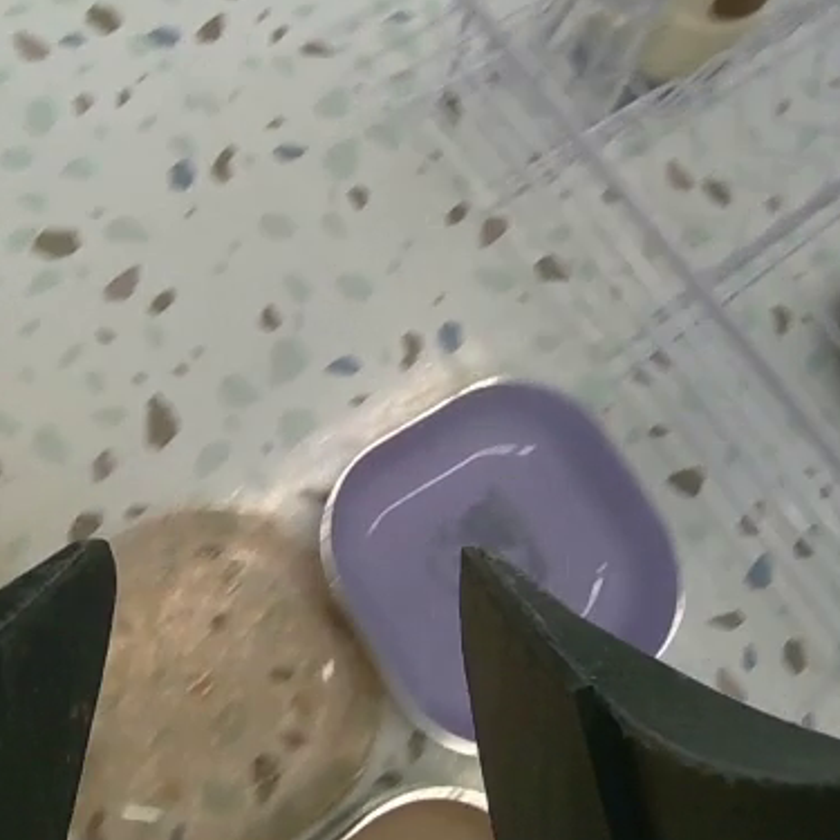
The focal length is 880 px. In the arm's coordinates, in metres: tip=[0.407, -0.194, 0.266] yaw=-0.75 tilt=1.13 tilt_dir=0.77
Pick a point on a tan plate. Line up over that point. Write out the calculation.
Tan plate: at (229, 691)
Where the gripper would land: (243, 625)
Gap right in the picture ≈ -0.005 m
Gap up in the picture ≈ -0.028 m
Picture right, in the arm's axes = (cos(yaw), sin(yaw)) = (cos(-0.75), sin(-0.75)) = (0.732, -0.682)
Picture up, in the arm's axes = (-sin(yaw), cos(yaw)) = (0.682, 0.732)
Move = gap right · picture right + gap up · picture up = -0.005 · (0.732, -0.682) + (-0.028) · (0.682, 0.732) = (-0.023, -0.017) m
New position = tip + move = (0.407, -0.194) + (-0.023, -0.017) = (0.384, -0.211) m
Length of the move = √((-0.023)² + (-0.017)²) = 0.029 m
Lined up before the move (within 0.02 m)? 0.029 ≥ 0.02, so no
